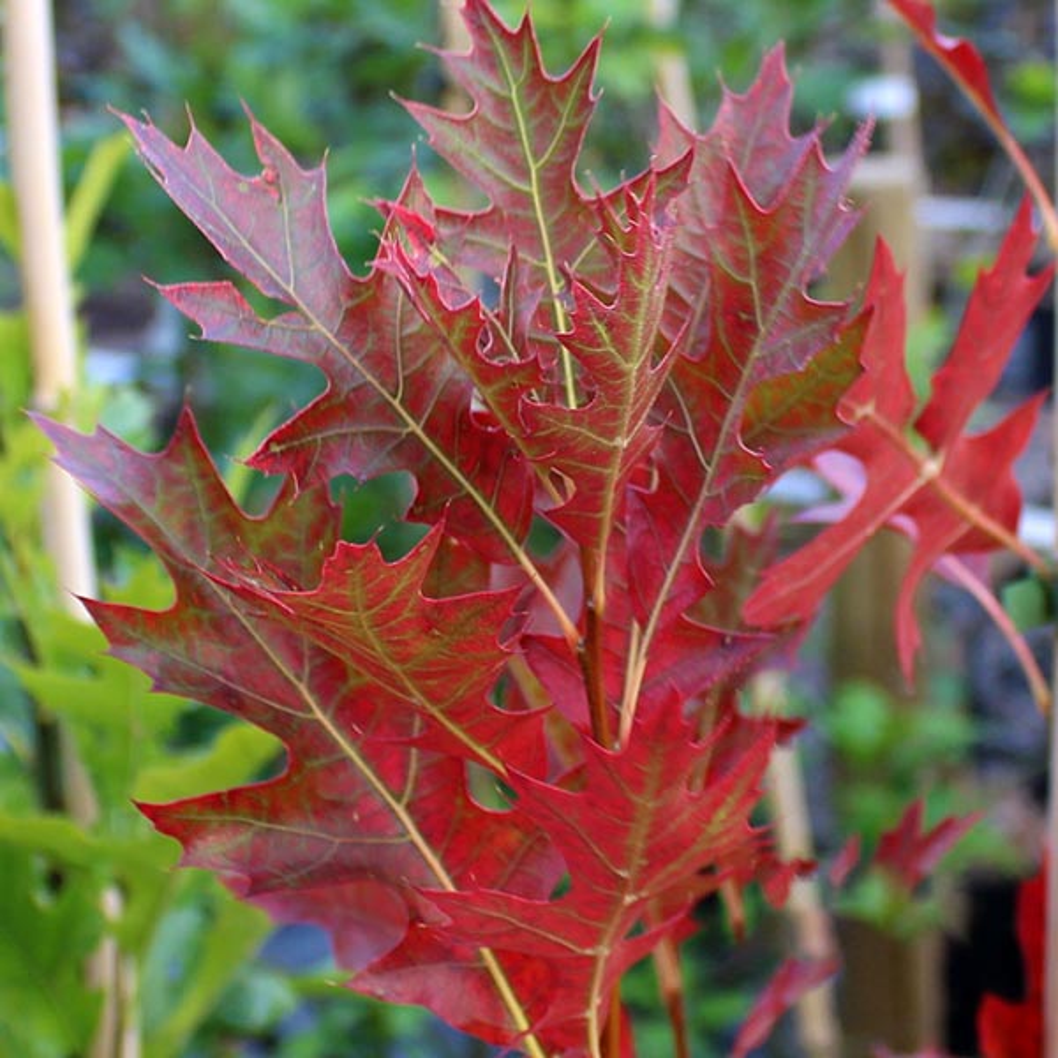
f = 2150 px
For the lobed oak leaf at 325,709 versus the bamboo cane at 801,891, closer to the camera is the lobed oak leaf.
